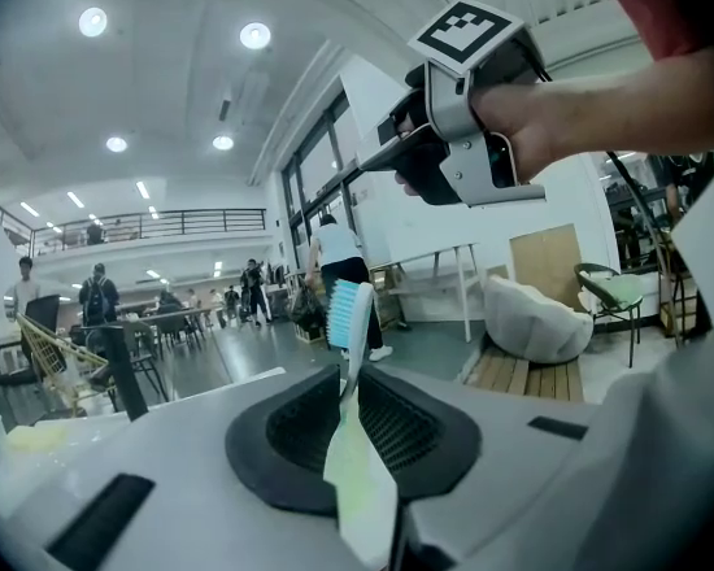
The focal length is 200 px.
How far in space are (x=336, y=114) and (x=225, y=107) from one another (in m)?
2.262

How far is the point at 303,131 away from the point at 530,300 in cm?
511.2

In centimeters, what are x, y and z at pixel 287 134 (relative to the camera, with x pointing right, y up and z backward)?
(-167.3, 366.5, -378.9)

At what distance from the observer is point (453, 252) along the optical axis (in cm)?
195.2

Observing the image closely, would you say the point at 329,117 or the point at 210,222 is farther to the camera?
the point at 210,222

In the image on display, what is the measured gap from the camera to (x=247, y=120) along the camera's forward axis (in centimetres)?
332.5

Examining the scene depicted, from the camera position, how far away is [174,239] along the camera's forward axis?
11.908ft

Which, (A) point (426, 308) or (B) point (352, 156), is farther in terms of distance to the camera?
(B) point (352, 156)

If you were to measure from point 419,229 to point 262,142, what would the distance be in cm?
505.0

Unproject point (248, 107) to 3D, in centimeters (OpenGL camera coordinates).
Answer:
(-241.1, 397.0, -298.6)

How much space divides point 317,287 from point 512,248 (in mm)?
2130

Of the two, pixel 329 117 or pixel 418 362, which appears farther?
pixel 329 117

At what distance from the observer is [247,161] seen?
4.688 metres

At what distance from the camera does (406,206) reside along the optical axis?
2.281m

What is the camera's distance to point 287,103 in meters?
2.919

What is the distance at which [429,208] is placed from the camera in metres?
2.080

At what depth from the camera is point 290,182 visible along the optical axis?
4920 mm

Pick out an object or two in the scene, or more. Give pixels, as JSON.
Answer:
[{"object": "toothbrush", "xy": [349, 314]}]
